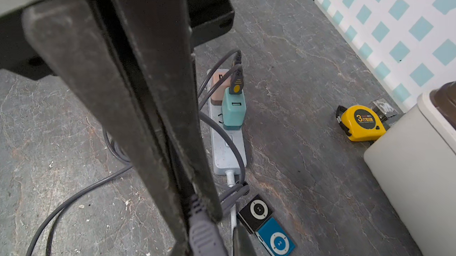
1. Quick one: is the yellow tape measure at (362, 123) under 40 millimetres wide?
nope
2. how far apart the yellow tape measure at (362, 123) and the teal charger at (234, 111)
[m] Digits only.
0.220
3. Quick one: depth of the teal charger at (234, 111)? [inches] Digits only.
12.2
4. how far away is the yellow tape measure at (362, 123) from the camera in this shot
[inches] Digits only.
14.7
